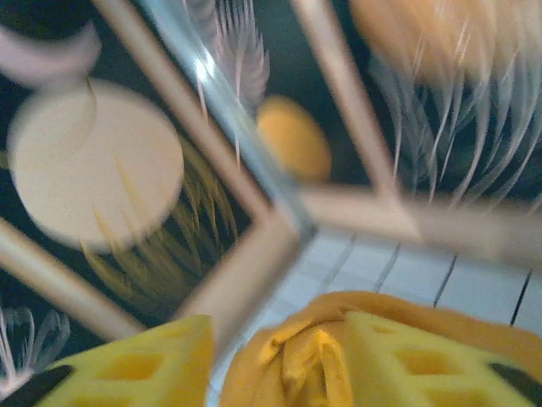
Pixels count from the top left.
The surface at <200, 12>: less than 30 inches from camera?

Yes

The surface at <30, 285> — depth? Round it. Don't use digits.

Nineteen inches

please estimate depth for the surface at <28, 47>
Round it. Don't use digits.

Eighteen inches

camera to the surface at <380, 348> distance pls
Round it. Don't use digits.

Three inches

